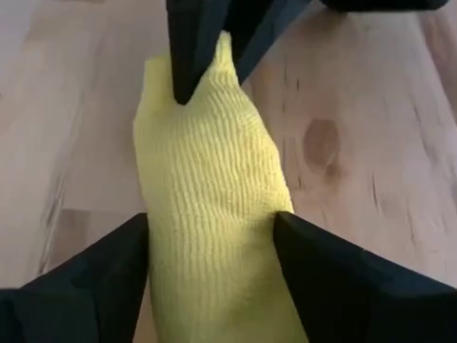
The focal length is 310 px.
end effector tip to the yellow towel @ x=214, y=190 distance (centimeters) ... 1.7
